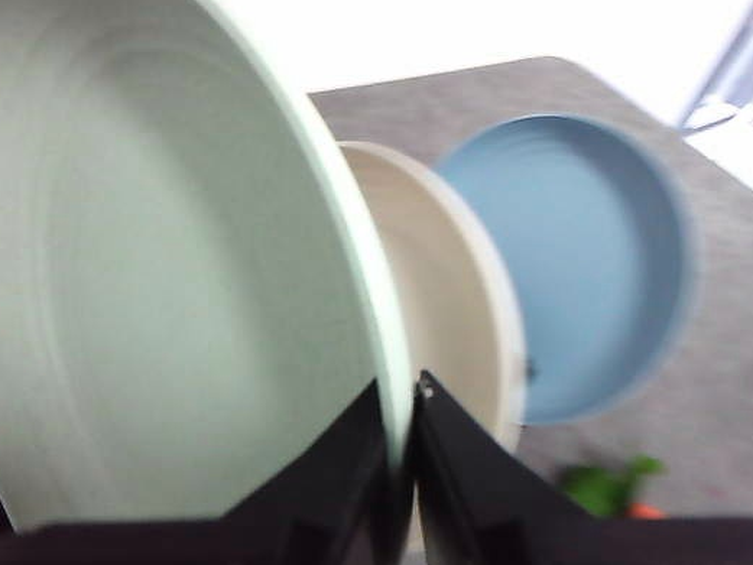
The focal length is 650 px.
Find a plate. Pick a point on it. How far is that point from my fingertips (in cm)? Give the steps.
Where the fingertips would meet: at (403, 393), depth ≈ 13.3 cm
Plate: at (584, 217), depth ≈ 43.3 cm
Forward = object depth − fingertip depth = 43.3 − 13.3 = 30.0 cm
Right of the fingertips ≈ 11.9 cm
Down from the fingertips ≈ -5.6 cm
Straight-line distance = √(forward² + right² + down²) = √(30.0² + 11.9² + (-5.6)²) = 32.8 cm
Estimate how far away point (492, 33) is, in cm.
86.3
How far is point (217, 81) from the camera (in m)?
0.148
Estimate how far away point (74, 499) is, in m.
0.210
